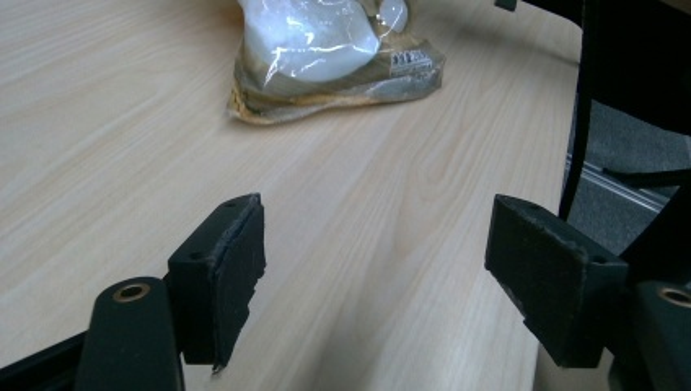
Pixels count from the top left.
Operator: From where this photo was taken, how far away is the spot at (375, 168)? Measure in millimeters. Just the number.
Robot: 193
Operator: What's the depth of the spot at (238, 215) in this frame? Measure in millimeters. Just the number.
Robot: 86
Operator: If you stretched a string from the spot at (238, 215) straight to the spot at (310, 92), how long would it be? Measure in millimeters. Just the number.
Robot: 131
